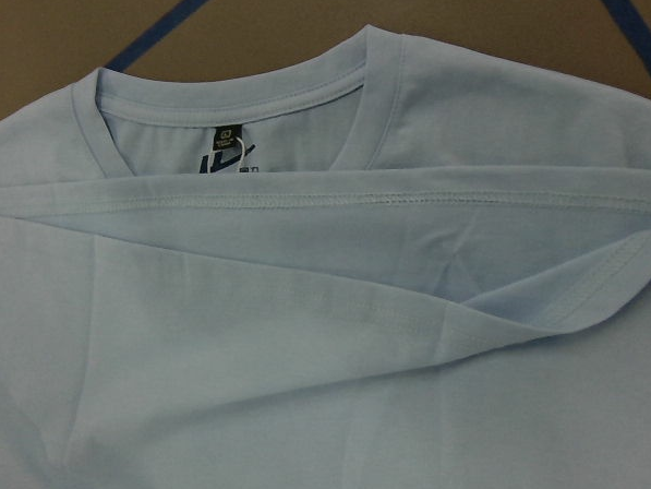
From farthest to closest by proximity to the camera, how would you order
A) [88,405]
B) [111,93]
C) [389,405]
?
[88,405] → [111,93] → [389,405]

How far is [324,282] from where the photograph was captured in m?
0.268

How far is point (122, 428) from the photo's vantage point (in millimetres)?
306

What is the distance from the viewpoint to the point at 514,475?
248mm

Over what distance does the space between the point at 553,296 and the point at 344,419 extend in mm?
124

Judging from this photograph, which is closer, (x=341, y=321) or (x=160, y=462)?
(x=341, y=321)

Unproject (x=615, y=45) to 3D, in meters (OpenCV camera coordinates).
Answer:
(0.130, -0.090, 0.223)

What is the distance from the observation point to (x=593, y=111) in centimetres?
22.6

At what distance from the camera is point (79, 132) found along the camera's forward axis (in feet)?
0.982

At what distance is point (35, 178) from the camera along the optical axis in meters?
0.311

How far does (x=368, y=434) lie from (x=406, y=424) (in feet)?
0.071

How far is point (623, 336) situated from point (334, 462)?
0.516 feet

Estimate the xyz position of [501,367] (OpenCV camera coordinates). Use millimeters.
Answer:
(86, 60, 246)

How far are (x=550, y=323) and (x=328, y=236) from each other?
116 millimetres

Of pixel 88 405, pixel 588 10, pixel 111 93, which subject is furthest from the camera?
pixel 88 405

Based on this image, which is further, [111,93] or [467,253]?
[111,93]

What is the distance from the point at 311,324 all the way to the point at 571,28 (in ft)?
0.626

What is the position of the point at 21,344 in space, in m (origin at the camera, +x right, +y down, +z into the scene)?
(-0.193, 0.063, 0.323)

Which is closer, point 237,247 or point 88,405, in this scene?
point 237,247

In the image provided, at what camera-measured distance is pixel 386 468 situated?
0.868 feet

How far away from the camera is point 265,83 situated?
0.877 ft

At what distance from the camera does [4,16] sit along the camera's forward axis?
30.8cm

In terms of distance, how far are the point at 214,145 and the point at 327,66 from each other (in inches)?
2.95
